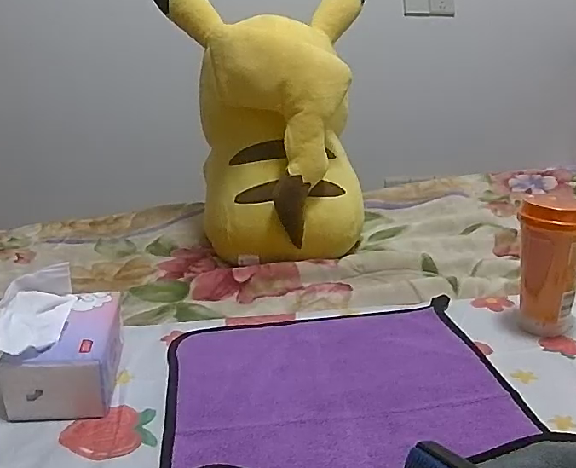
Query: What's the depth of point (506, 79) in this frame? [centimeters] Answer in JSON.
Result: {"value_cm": 194.2}
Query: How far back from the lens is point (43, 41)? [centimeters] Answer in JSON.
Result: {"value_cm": 167.1}
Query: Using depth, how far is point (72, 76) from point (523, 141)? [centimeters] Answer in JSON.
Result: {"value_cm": 143.7}
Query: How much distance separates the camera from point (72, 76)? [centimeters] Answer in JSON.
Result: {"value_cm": 171.3}
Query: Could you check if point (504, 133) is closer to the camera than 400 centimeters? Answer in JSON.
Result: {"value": true}
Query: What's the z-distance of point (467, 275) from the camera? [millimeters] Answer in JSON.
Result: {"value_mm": 808}
